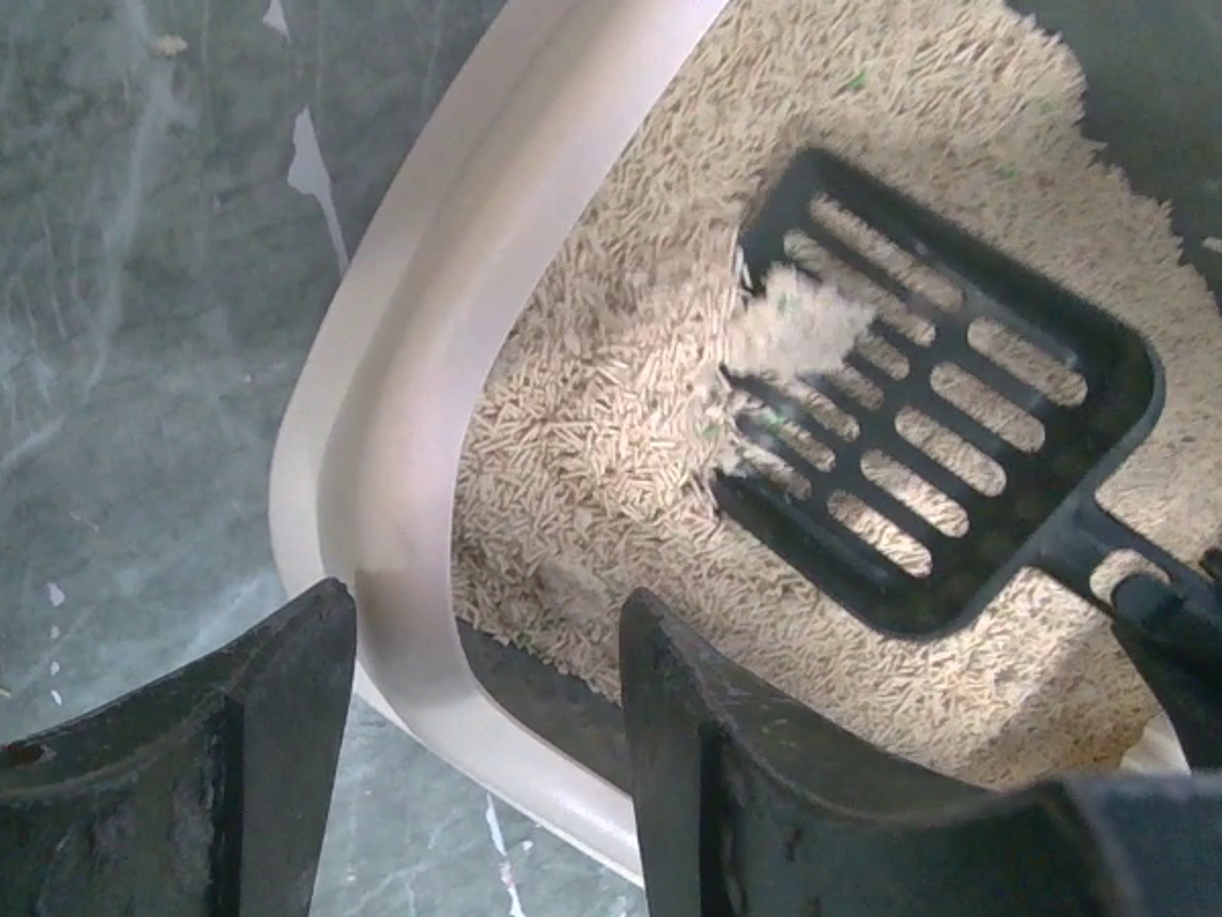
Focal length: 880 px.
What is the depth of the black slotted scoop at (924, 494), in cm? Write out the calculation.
Actual size ≈ 10.3 cm
Edge pixels: (855, 615), (1048, 282)
Apparent size = √((1048 − 855)² + (615 − 282)²) = 385 px
Depth = focal length × actual size ÷ apparent size = 880 × 10.3 ÷ 385 = 23.5 cm
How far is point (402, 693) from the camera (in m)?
0.160
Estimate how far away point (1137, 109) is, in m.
0.253
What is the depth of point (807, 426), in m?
0.267
